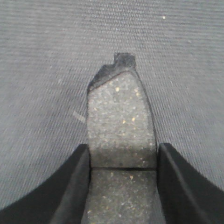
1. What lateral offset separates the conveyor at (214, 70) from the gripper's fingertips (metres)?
Right: 0.065 m
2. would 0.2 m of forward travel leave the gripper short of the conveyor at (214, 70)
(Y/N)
N
